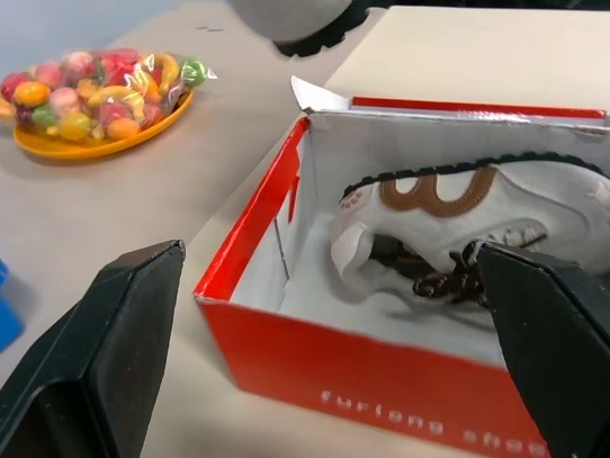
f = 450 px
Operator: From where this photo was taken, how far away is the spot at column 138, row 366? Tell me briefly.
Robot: Roughly 2.8 inches.
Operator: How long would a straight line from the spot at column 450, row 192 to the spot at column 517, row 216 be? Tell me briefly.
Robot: They're about 1.2 inches apart.
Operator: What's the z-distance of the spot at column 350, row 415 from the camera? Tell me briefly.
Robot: Its depth is about 7.5 inches.
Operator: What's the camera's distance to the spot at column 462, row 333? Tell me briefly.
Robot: Close to 8.5 inches.
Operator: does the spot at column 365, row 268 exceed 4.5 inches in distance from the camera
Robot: yes
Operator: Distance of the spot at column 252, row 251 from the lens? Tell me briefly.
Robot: That's 7.7 inches.
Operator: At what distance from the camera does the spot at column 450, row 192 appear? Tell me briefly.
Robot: Around 8.1 inches.
